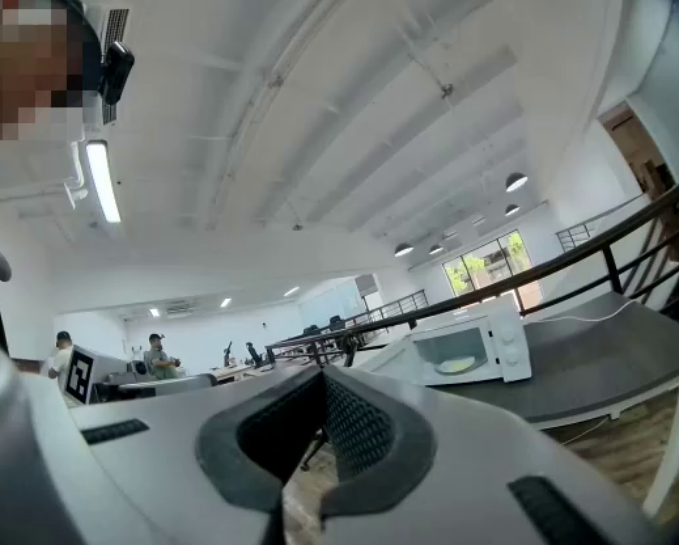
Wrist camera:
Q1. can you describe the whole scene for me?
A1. a gripper's jaws fill the bottom of the view, looking out into a big room with white walls and a white beamed ceiling. a white microwave sits on a dark tabletop beside a dark railing, and there are windows with greenery outside behind it. on the left, two people in caps are near some equipment, and part of another person with a blurred face is in the top corner.

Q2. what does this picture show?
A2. it's a wide-angle view from a gripper in a bright white room, with a microwave on a dark table and a few people around.

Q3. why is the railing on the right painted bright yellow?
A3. it isn't yellow, the railing is dark.

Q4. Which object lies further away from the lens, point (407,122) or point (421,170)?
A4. point (421,170)

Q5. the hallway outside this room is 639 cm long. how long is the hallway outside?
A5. the hallway is 639 cm long.

